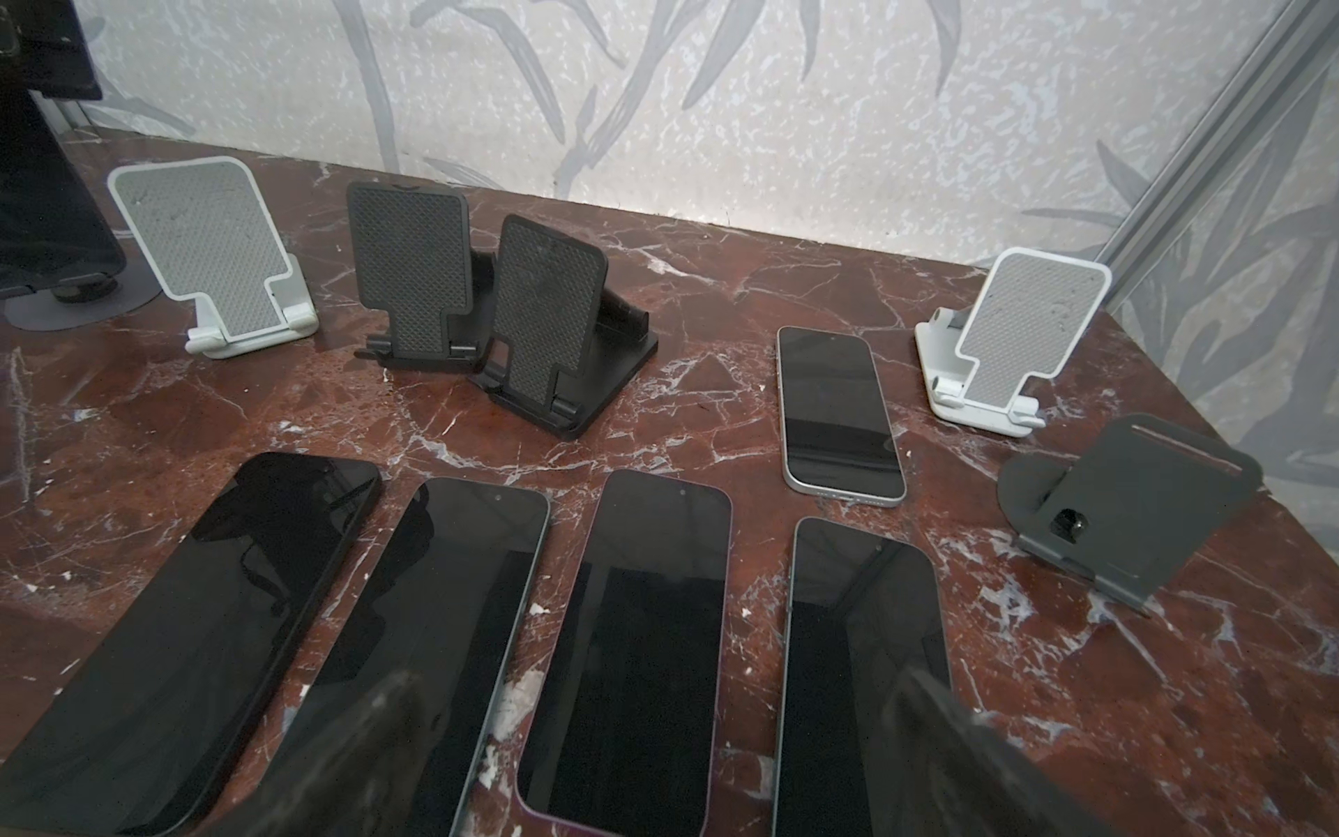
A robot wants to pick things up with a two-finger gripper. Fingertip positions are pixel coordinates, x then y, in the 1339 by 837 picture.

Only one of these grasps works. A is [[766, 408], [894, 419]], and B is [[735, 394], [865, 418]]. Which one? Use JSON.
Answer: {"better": "A", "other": "finger_hits_object"}

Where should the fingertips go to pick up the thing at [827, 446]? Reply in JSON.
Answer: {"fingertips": [[764, 396], [894, 418]]}

